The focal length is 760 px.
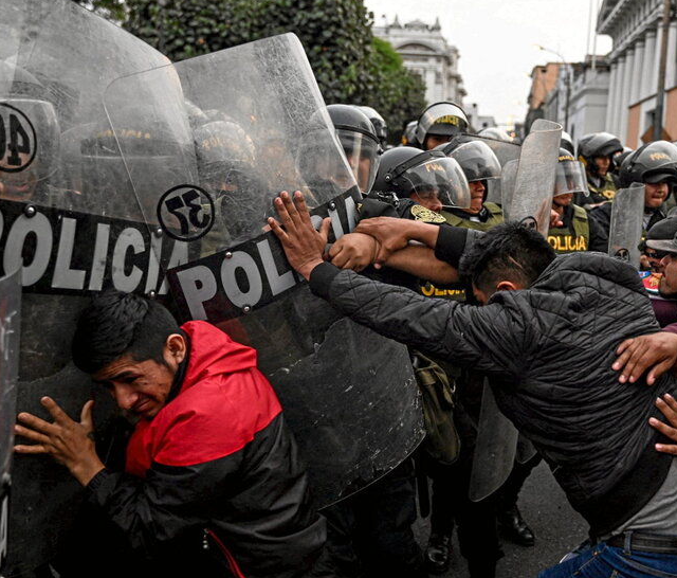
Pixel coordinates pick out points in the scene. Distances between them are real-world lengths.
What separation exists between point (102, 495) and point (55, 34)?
102 cm

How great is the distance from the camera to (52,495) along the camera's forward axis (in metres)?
1.75

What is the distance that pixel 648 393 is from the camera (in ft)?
6.41

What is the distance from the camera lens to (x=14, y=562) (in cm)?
168

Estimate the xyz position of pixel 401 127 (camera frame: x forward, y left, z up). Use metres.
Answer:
(25.56, -2.12, 5.42)

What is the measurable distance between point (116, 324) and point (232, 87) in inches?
24.5

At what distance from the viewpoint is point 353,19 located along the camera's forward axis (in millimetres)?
9584

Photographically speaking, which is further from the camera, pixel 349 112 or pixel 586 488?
pixel 349 112

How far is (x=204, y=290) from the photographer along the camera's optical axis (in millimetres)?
1838

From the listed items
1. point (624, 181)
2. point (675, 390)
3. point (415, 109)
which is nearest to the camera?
point (675, 390)

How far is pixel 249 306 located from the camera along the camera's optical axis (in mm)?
1857

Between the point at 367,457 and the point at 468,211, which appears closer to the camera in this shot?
the point at 367,457

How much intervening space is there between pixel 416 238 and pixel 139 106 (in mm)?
966

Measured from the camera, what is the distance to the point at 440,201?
3.49 meters

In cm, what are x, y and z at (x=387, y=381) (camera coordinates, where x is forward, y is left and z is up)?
(211, -14, -26)

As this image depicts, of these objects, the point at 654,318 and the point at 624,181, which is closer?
the point at 654,318

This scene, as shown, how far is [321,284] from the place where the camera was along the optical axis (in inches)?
73.9

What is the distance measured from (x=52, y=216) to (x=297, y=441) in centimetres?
86

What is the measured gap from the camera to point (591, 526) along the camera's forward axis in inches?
79.3

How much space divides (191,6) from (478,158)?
22.5ft

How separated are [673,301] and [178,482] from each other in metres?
2.23

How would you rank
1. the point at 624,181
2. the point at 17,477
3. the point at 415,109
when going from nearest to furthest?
the point at 17,477 < the point at 624,181 < the point at 415,109

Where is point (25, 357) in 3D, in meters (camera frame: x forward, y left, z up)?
(1.57, 0.65, -0.14)
